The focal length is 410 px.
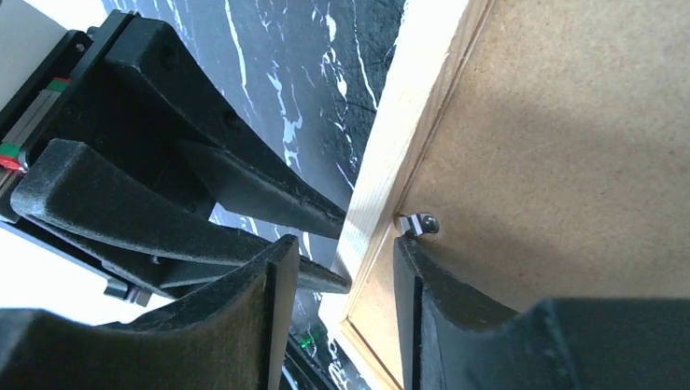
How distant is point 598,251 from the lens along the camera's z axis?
87 millimetres

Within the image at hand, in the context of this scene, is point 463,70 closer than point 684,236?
No

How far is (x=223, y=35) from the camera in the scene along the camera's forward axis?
23.2cm

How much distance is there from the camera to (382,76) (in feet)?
0.452

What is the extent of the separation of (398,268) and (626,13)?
85 mm

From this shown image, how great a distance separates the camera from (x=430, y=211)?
0.424 ft

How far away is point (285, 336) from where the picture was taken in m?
0.122

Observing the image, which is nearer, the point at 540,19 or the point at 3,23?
the point at 540,19

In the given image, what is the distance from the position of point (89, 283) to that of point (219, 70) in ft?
1.638

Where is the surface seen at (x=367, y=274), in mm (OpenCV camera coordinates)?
(10, 35, 179)

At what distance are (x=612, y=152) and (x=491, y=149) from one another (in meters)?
0.028

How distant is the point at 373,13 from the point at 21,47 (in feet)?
0.335

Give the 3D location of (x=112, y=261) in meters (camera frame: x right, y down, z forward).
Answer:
(-0.080, 0.023, 0.142)

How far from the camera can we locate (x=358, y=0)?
132 millimetres

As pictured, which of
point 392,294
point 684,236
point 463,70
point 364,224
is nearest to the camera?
point 684,236

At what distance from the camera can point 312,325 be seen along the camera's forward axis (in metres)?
0.335

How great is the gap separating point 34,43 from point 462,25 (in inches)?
4.75

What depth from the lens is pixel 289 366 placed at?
0.438m

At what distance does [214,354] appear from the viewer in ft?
0.213

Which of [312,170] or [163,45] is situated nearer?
[163,45]

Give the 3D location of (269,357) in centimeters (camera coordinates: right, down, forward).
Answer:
(-1.9, 4.0, 10.1)

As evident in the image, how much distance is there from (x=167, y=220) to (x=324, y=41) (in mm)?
87

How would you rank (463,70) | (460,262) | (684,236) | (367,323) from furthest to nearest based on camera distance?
1. (367,323)
2. (460,262)
3. (463,70)
4. (684,236)
